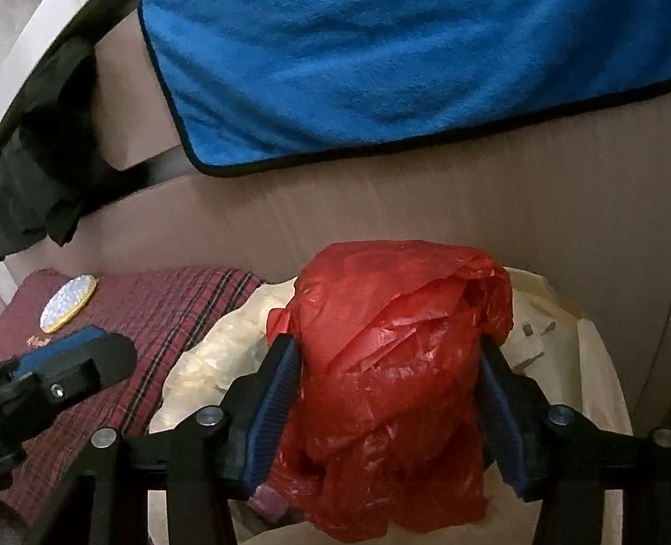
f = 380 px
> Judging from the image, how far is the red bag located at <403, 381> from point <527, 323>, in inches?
Best guess: 4.0 inches.
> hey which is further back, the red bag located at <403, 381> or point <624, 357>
I'd go with point <624, 357>.
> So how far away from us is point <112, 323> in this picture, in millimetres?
Roughly 346 millimetres from the viewpoint.
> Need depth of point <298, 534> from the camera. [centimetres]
Depth: 13.0 centimetres.
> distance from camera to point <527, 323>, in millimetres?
167 millimetres.
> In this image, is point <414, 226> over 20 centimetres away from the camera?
yes
